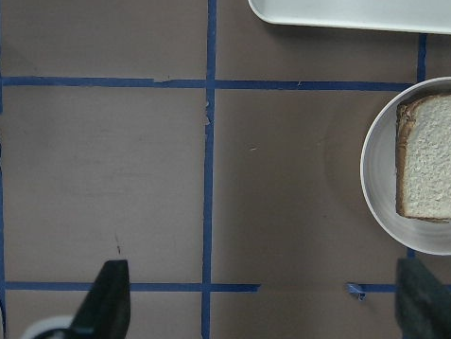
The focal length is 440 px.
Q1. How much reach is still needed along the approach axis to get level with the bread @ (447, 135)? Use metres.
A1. 0.318 m

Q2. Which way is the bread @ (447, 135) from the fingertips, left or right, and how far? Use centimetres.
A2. right 22.6 cm

